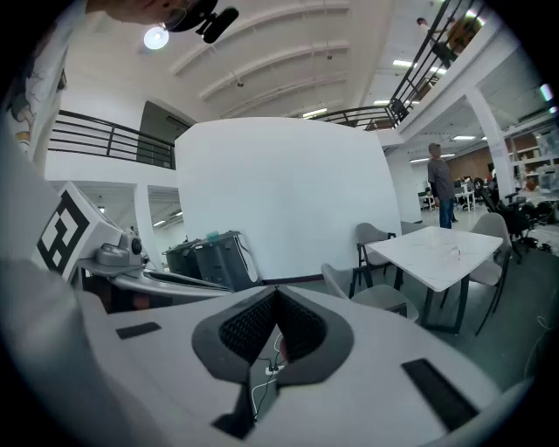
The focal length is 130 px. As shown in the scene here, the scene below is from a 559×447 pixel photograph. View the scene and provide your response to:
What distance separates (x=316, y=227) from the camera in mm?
1927

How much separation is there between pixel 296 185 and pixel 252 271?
4.866ft

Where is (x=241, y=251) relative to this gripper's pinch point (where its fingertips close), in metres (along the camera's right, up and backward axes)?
(-0.521, -0.368, -1.738)

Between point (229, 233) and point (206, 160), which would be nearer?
point (229, 233)

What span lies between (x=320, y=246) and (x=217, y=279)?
152.1 centimetres

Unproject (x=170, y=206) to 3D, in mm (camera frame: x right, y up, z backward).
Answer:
(-4630, 668, -4762)

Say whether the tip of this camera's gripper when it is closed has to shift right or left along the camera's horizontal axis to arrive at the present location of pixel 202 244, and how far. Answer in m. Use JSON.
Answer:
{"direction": "left", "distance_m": 0.946}

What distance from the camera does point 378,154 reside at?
5.182ft

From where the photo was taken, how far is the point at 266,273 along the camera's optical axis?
2.20 meters

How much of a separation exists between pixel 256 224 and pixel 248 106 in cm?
551.0

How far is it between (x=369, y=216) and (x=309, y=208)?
2.994 feet

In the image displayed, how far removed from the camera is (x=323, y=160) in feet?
5.94

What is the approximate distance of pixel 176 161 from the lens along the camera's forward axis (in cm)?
261.2

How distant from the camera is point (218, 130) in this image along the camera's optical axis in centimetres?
223.5

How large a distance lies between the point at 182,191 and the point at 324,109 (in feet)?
20.68

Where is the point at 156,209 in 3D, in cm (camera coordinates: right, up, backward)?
(-528.0, 52.2, -454.2)

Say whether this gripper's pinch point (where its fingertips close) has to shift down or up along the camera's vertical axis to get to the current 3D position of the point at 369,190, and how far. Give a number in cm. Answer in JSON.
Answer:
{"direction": "up", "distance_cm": 50.9}

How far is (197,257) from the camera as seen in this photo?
1.60 m

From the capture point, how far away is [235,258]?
5.557ft

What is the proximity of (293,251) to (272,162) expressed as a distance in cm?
147.0

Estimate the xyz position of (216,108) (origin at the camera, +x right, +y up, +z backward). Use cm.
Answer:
(-251.8, 461.7, -409.6)

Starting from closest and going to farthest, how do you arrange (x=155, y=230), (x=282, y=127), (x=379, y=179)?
(x=379, y=179) → (x=282, y=127) → (x=155, y=230)

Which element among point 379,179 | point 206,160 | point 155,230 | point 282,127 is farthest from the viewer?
point 155,230

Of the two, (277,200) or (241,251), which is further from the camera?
(277,200)

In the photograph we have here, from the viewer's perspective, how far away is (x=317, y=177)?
73.21 inches

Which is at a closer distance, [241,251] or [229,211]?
[241,251]

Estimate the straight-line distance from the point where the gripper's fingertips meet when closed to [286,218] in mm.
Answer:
1935
